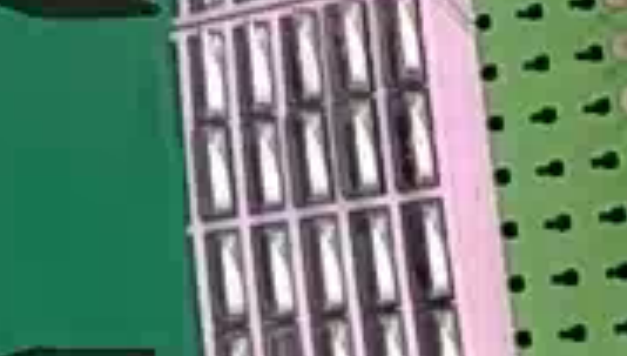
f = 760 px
Measured from the camera, point (459, 350) is 542 millimeters away.
From the lens, point (480, 322) is about 574 millimeters away.
The estimated depth of point (449, 54) from the camera is 605 millimeters.
Seen from the camera, point (378, 128) lies at a depth of 577 millimeters.
From the viewpoint of this photo, point (413, 220) is 563 millimeters away.
The distance from the camera to point (403, 107) is 570 millimeters.
The distance from point (449, 54) to point (459, 350) is 233 millimeters.
